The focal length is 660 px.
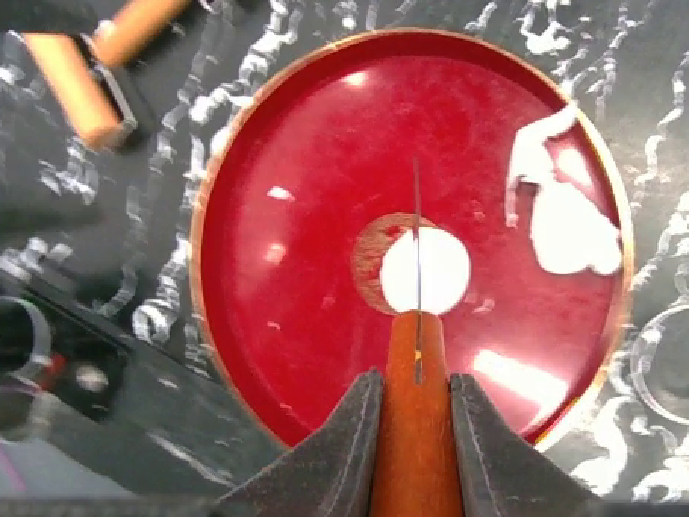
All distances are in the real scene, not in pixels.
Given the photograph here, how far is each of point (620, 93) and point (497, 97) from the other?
77 mm

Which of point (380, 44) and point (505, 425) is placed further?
point (380, 44)

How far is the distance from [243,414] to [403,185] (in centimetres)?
21.4

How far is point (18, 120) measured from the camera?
1.931ft

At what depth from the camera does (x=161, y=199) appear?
53.3 cm

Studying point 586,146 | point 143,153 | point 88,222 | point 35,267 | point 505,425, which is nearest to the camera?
point 505,425

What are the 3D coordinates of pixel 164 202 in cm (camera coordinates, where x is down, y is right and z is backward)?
(-4.2, -13.7, -53.2)

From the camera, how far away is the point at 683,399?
0.38 meters

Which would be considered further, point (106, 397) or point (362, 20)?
point (106, 397)

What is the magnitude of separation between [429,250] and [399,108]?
9.9 centimetres

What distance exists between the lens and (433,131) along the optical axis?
0.44 m

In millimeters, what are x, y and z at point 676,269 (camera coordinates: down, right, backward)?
(6, 205, -384)

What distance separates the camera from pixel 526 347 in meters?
0.42

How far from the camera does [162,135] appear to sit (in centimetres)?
53.2

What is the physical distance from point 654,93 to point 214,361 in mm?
364

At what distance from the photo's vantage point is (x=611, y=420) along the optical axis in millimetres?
398

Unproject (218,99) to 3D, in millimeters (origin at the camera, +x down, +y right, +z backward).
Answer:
(-117, -91, -511)

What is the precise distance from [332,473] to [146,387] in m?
0.49

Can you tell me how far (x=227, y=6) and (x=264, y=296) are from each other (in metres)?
0.21

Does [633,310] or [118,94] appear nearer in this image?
[633,310]

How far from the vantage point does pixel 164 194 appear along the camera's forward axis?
1.744 feet

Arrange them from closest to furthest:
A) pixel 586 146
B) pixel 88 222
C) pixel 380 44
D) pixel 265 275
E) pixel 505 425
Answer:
pixel 505 425 → pixel 88 222 → pixel 586 146 → pixel 380 44 → pixel 265 275

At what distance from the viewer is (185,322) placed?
1.724ft
